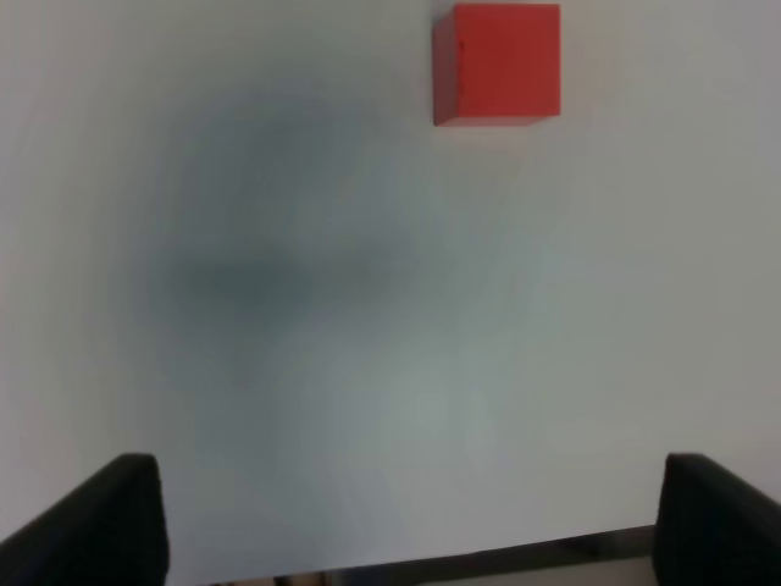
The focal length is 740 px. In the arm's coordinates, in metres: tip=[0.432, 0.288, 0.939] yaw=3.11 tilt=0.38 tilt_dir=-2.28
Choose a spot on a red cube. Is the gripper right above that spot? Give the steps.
Red cube: at (497, 64)
Going straight down, the gripper lands at: (290, 317)
Error right in the picture ≈ 0.077 m
Error up in the picture ≈ 0.100 m
Picture right, in the arm's axes = (cos(yaw), sin(yaw)) = (cos(3.11), sin(3.11)) = (-1.000, 0.032)
Picture up, in the arm's axes = (-sin(yaw), cos(yaw)) = (-0.032, -1.000)
Move = error right × picture right + error up × picture up = 0.077 × (-1.000, 0.032) + 0.100 × (-0.032, -1.000) = (-0.080, -0.098) m
New position = tip + move = (0.432, 0.288) + (-0.080, -0.098) = (0.352, 0.190) m
Distance to move = √((-0.080)² + (-0.098)²) = 0.127 m
Lined up (within 0.02 m)? 0.127 ≥ 0.02, so no
